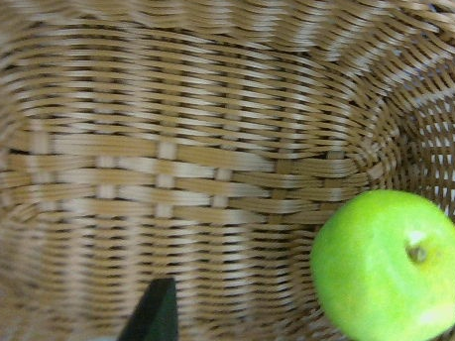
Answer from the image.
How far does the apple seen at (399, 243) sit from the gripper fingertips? 87 mm
